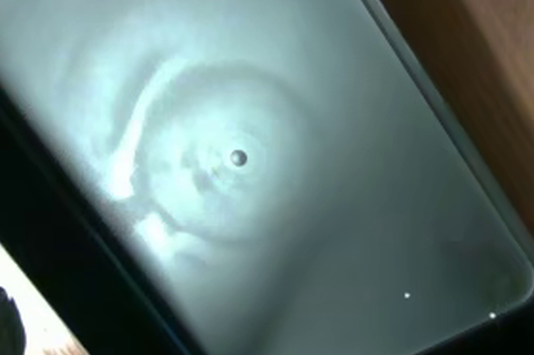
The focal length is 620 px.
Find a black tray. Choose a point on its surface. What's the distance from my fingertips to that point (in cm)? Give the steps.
Where the fingertips would meet: at (294, 316), depth ≈ 9.5 cm
Black tray: at (147, 71), depth ≈ 27.0 cm
Ahead = object depth - fingertip depth = 27.0 - 9.5 = 17.5 cm
Right of the fingertips ≈ -6.6 cm
Down from the fingertips ≈ -4.6 cm
Total distance = √(ahead² + right² + down²) = √(17.5² + (-6.6)² + (-4.6)²) = 19.3 cm
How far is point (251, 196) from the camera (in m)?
0.279
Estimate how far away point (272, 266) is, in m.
0.286
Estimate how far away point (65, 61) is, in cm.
27.5
